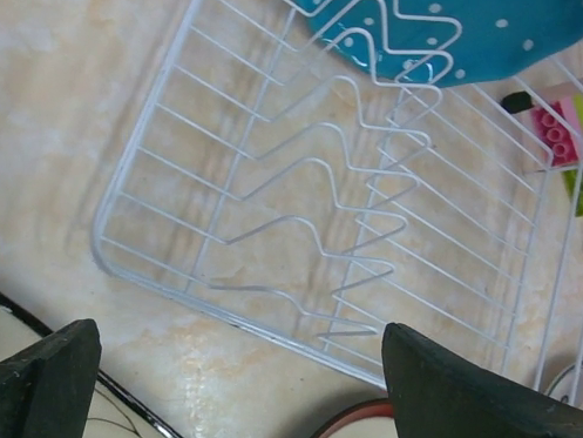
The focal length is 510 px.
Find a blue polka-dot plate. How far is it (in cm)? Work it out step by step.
Pixel: (441, 36)
Opposite edges: (318, 38), (581, 38)
Size in the image = 581 - 318 = 263 px
True size ~ 17.2 cm
Distance = focal length * true size / size in the image = 510 * 17.2 / 263 = 33.4 cm
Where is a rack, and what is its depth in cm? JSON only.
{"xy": [333, 203], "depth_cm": 39.5}
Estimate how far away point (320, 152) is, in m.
0.39
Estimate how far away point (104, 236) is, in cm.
31.0
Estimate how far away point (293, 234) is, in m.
0.38
